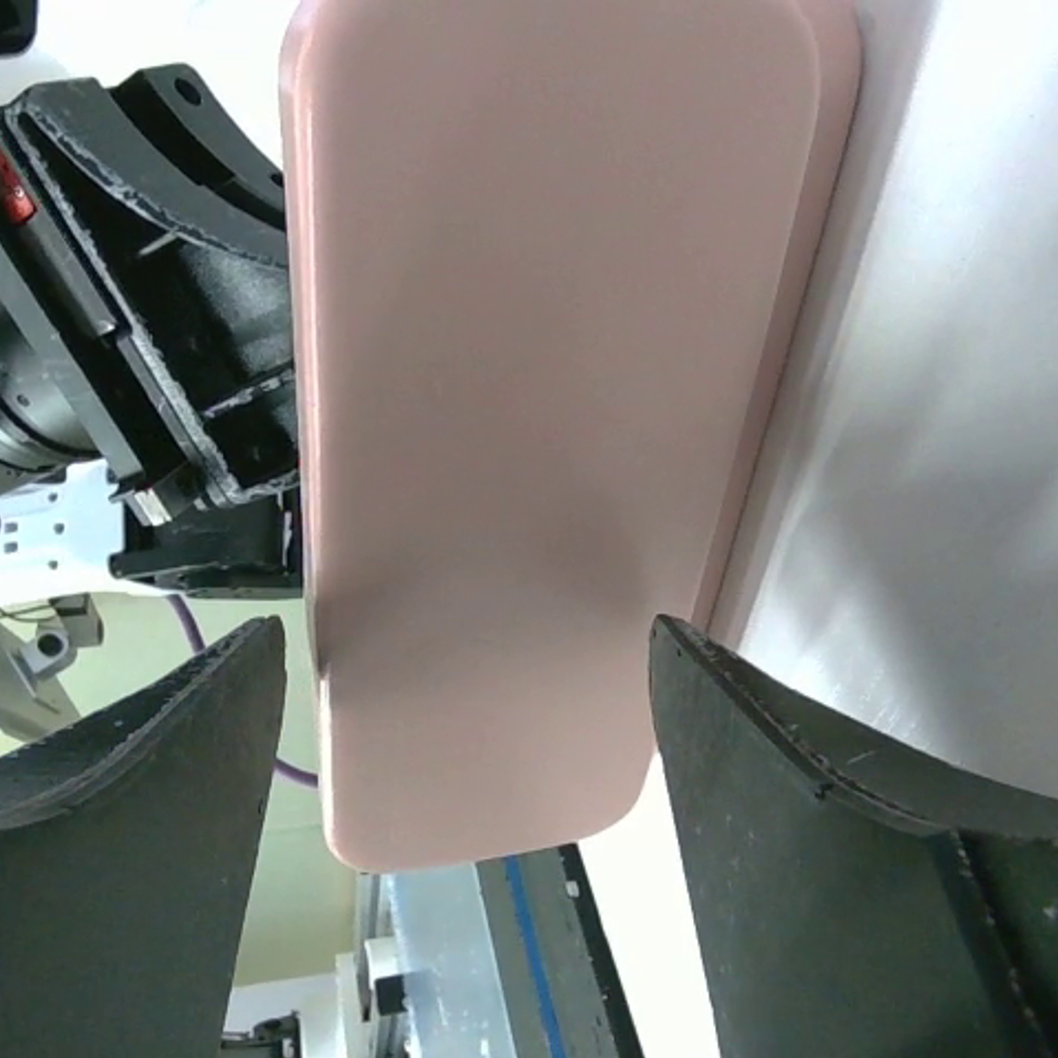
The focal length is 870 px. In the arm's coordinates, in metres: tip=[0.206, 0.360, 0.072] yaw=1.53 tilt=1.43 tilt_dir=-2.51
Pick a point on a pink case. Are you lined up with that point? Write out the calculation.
Pink case: pixel (557, 199)
Spot straight below the gripper: (464, 633)
Offset right in the picture ≈ 0.040 m
Offset up in the picture ≈ 0.061 m
Picture right, in the arm's axes = (cos(yaw), sin(yaw)) = (cos(1.53), sin(1.53)) = (0.041, 0.999)
Picture up, in the arm's axes = (-sin(yaw), cos(yaw)) = (-0.999, 0.041)
Move = offset right * picture right + offset up * picture up = 0.040 * (0.041, 0.999) + 0.061 * (-0.999, 0.041) = (-0.059, 0.042) m
Target = tip + move = (0.206, 0.360) + (-0.059, 0.042) = (0.147, 0.402) m
Length of the move = sqrt((-0.059)^2 + 0.042^2) = 0.072 m
Lined up (within 0.02 m)? 0.072 >= 0.02, so no
